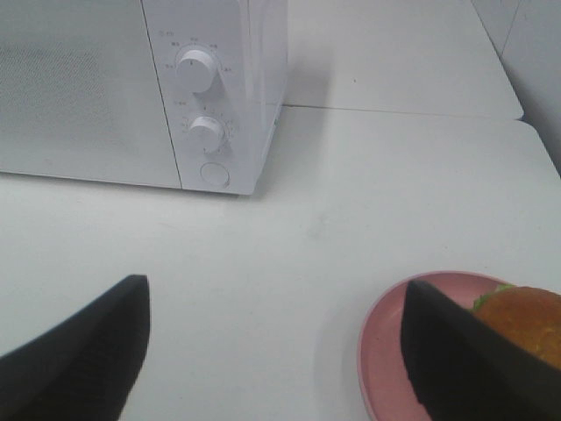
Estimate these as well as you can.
- In order to align with the round button at (195, 69), should the arm translate left or right?
(a) left (b) right
- a
- Side offset from my fingertips to the microwave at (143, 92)?
(a) 139 mm to the right (b) 139 mm to the left
- b
- Robot self-check: advance 200 mm in gripper direction; still short of the microwave?
(a) Yes (b) No
- a
- Please estimate the fingertips' distance from the round pink plate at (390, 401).
(a) 491 mm (b) 302 mm (c) 185 mm
- b
- The dial at (207, 132) — left of the gripper or not?
(a) Yes (b) No
- a
